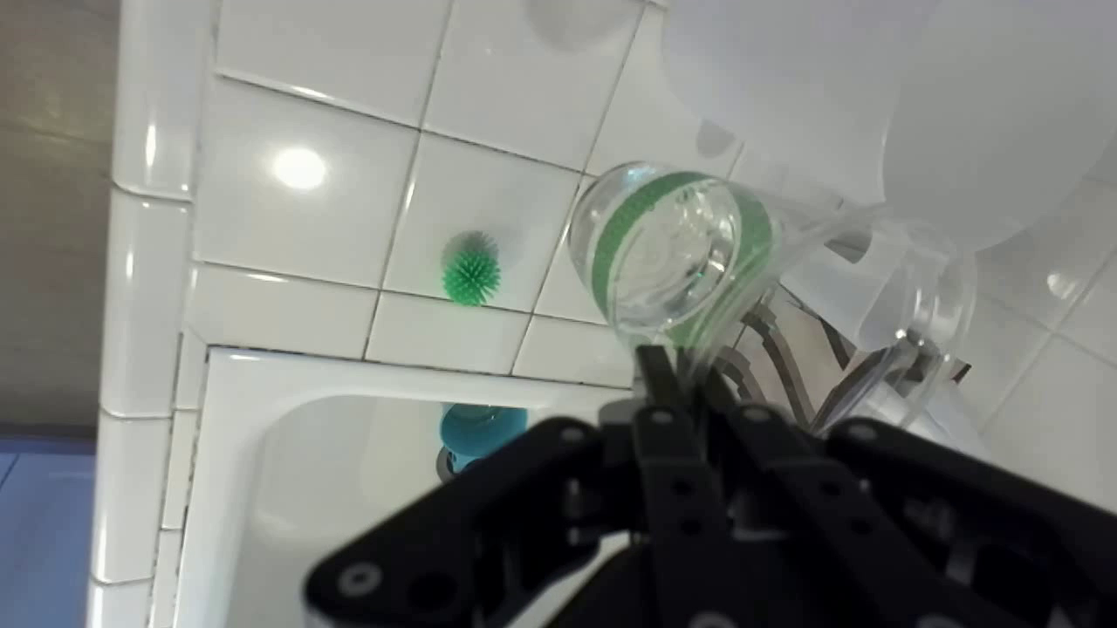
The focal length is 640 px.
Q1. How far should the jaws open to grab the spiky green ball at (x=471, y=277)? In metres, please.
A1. 0.036 m

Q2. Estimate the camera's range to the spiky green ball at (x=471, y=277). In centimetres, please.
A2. 41.3 cm

